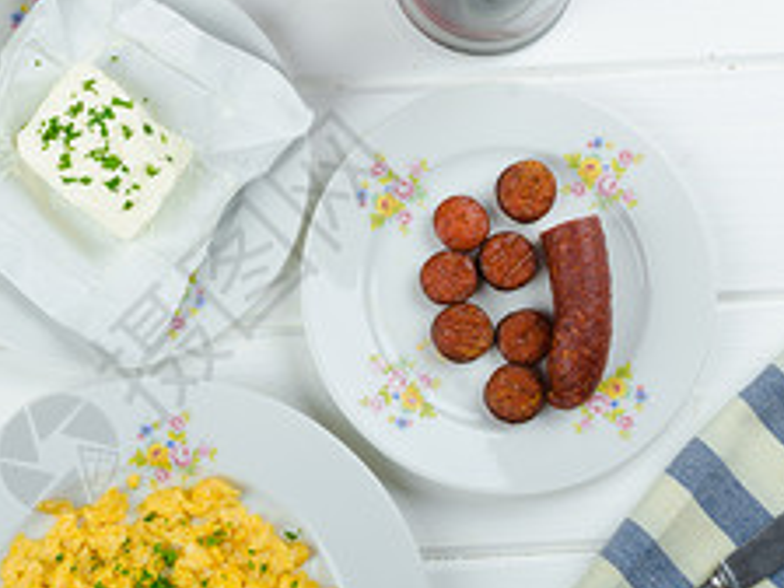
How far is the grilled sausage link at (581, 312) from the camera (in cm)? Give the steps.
Endpoints: (576, 219), (578, 406)
Physical size ≈ 8.9 cm
Size in pixels = √((578 - 576)² + (406 - 219)²) = 187 px
Focal length ≈ 1880 px
Depth = focal length × physical size / size in pixels = 1880 × 8.9 / 187 = 89.5 cm
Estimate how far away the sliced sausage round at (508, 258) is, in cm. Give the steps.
Endpoints: (476, 262), (540, 262)
Physical size ≈ 3.1 cm
Size in pixels = 540 - 476 = 64 px
Depth = focal length × physical size / size in pixels = 1880 × 3.1 / 64 = 91.1 cm
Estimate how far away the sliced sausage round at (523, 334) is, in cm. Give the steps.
Endpoints: (523, 308), (523, 366)
Physical size ≈ 2.8 cm
Size in pixels = 366 - 308 = 58 px
Depth = focal length × physical size / size in pixels = 1880 × 2.8 / 58 = 90.8 cm
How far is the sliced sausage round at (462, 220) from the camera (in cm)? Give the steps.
Endpoints: (432, 223), (491, 223)
Physical size ≈ 2.8 cm
Size in pixels = 491 - 432 = 59 px
Depth = focal length × physical size / size in pixels = 1880 × 2.8 / 59 = 89.2 cm
